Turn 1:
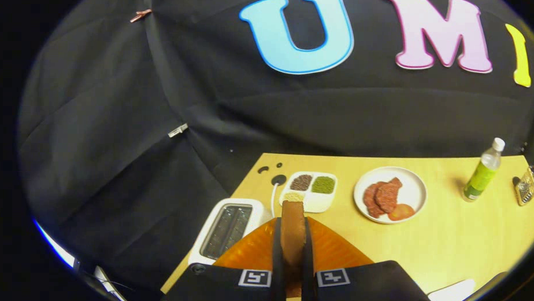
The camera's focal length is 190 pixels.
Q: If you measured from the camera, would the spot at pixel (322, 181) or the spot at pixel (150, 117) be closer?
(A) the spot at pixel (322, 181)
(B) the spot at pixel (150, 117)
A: A
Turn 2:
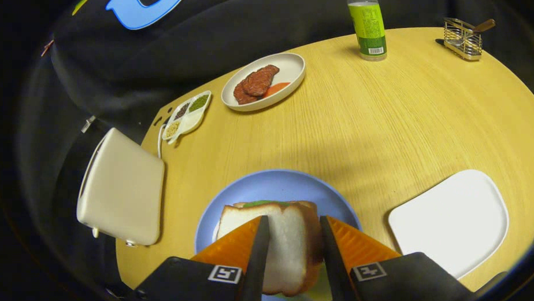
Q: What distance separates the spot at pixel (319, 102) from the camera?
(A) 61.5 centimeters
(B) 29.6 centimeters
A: B
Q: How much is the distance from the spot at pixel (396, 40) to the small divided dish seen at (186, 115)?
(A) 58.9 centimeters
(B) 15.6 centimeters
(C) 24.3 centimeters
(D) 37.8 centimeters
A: A
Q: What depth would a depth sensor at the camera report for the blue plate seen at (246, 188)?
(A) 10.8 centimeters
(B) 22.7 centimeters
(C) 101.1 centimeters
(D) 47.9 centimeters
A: B
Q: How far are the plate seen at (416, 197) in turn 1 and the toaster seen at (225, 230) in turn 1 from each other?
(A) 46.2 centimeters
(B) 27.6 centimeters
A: A
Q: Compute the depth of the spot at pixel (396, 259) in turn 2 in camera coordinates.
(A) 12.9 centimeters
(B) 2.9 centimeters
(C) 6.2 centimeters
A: C
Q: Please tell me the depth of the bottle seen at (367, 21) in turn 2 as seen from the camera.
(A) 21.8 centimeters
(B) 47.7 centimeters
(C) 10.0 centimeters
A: A
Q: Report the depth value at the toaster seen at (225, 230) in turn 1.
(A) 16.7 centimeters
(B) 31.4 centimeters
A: B
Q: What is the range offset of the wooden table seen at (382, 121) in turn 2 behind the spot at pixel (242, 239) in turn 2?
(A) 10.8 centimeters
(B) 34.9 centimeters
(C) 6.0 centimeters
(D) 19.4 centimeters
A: A
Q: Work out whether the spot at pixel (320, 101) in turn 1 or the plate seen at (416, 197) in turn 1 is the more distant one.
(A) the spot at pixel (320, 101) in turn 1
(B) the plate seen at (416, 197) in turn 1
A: A
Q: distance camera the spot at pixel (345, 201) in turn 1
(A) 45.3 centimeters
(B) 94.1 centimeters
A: A
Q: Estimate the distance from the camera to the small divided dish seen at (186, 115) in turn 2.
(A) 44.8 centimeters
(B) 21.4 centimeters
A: A
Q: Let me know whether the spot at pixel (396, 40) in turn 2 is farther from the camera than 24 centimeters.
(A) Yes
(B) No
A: A
